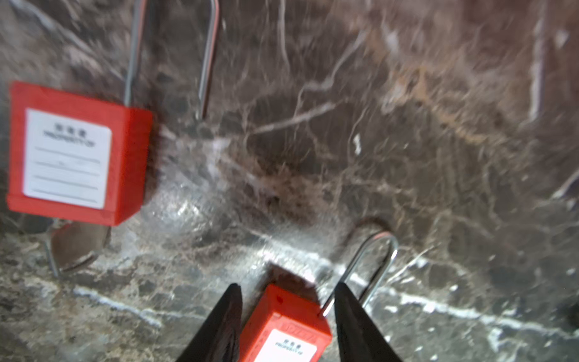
Please tell me the depth of the spot at pixel (500, 96) as seen from the camera. Round it.

approx. 0.12 meters

How far away from the viewer does the spot at pixel (178, 340) sit? Round it.

approx. 0.13 meters

Farther one, the spot at pixel (465, 292) or the spot at pixel (302, 232)?

the spot at pixel (465, 292)

How much is the distance from the spot at pixel (131, 219) to the spot at pixel (500, 96)? Round it.

approx. 0.21 meters

how far away is the spot at pixel (409, 129) from the camera in this shot
Round it.

approx. 0.12 meters

Q: distance between the spot at pixel (465, 292) and the spot at pixel (178, 340)? Round it.

approx. 0.19 meters

